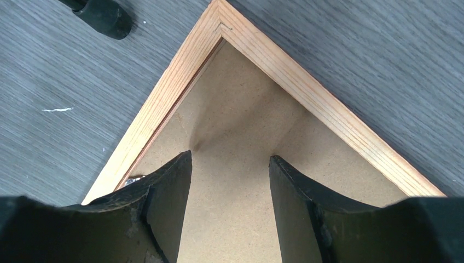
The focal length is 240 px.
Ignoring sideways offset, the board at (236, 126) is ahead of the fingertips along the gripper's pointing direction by 1.9 cm.
